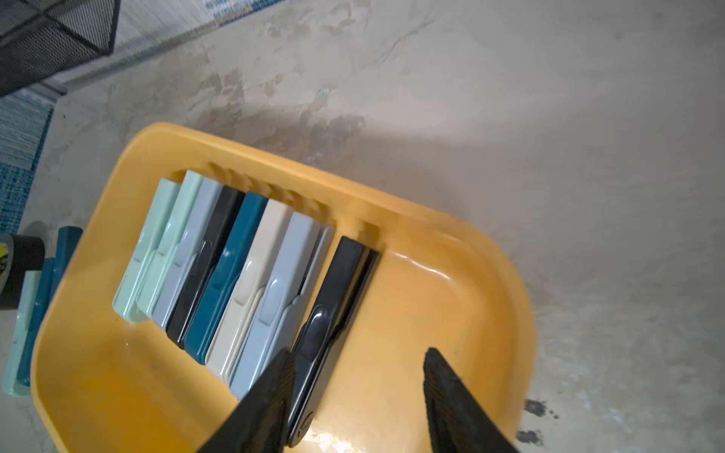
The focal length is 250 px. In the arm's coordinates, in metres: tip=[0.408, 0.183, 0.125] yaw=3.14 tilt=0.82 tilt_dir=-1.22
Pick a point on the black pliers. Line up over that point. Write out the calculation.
Black pliers: at (338, 293)
Spot straight below the gripper: (408, 338)
Gap right in the picture ≈ -0.041 m
Gap up in the picture ≈ 0.029 m
Picture right, in the arm's axes = (cos(yaw), sin(yaw)) = (cos(3.14), sin(3.14)) = (-1.000, 0.002)
Picture up, in the arm's axes = (-sin(yaw), cos(yaw)) = (-0.002, -1.000)
Move = gap right · picture right + gap up · picture up = -0.041 · (-1.000, 0.002) + 0.029 · (-0.002, -1.000) = (0.041, -0.029) m
New position = tip + move = (0.408, 0.183) + (0.041, -0.029) = (0.449, 0.154) m
Distance to move = √(0.041² + (-0.029)²) = 0.050 m
Lined up before moving (within 0.02 m)? 0.050 ≥ 0.02, so no
